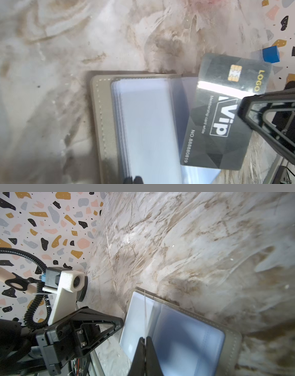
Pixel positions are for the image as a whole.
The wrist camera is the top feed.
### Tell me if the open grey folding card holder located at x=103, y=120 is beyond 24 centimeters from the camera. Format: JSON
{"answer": false}

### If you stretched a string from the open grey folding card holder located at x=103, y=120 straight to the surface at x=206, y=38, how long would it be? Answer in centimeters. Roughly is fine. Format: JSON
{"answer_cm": 19}

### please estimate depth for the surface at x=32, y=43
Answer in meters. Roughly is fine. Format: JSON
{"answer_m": 0.08}

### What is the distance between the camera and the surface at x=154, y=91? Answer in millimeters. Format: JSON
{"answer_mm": 129}

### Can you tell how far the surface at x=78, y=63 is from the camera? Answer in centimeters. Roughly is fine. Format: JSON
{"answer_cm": 10}

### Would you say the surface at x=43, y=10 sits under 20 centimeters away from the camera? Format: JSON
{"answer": true}

